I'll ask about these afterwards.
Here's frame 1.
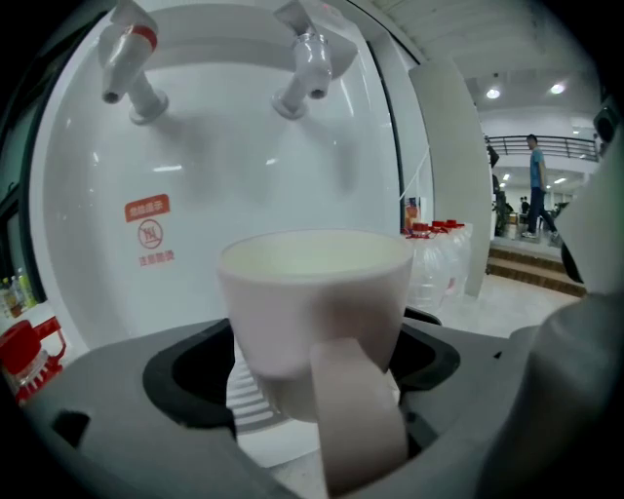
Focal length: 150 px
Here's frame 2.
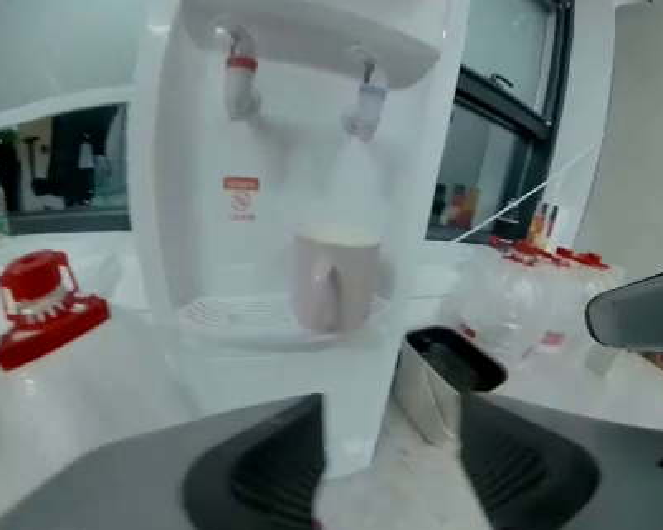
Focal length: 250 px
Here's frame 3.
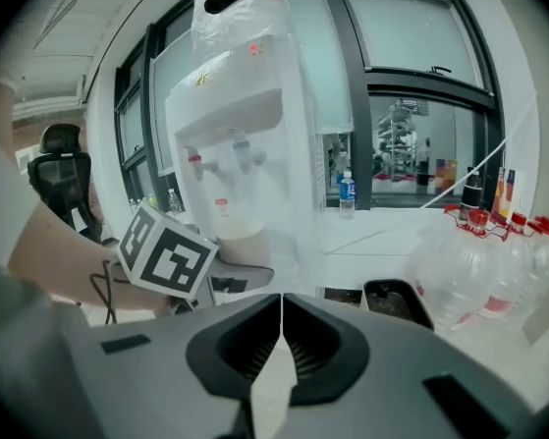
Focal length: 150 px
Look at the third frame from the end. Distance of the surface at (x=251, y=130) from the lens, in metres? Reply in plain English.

Its depth is about 0.082 metres.

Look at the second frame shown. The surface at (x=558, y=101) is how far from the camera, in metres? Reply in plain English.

0.795 metres, roughly.

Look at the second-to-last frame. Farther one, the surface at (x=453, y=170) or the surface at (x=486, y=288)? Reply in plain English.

I think the surface at (x=453, y=170).

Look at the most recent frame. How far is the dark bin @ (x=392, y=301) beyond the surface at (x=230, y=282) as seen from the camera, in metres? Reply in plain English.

The dark bin @ (x=392, y=301) sits 0.248 metres further back.

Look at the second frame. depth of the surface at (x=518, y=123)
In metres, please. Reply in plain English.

Close to 0.858 metres.

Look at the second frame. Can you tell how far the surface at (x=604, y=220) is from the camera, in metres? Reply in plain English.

The surface at (x=604, y=220) sits about 0.674 metres away.

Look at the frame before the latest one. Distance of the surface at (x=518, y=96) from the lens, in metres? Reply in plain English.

0.839 metres.

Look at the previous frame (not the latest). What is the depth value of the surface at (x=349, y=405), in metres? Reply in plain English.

The camera is 0.357 metres from the surface at (x=349, y=405).

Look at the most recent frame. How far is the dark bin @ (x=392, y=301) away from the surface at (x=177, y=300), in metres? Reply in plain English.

Looks like 0.663 metres.

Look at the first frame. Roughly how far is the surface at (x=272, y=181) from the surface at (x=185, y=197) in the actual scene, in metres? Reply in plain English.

Looks like 0.058 metres.

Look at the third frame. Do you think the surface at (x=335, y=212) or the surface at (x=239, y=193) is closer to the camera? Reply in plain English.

Closer: the surface at (x=239, y=193)

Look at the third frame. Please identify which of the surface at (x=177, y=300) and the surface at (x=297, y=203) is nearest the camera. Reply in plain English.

It looks like the surface at (x=177, y=300) is nearer.

